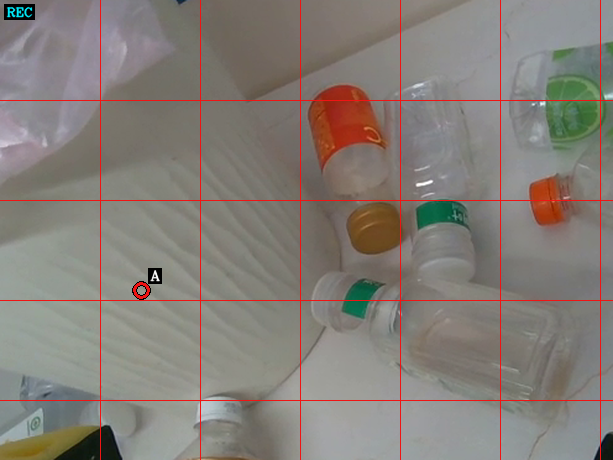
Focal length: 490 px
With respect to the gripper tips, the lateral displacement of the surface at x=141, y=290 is 10.5 centimeters to the left.
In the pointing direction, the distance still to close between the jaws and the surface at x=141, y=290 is 14.1 centimeters.
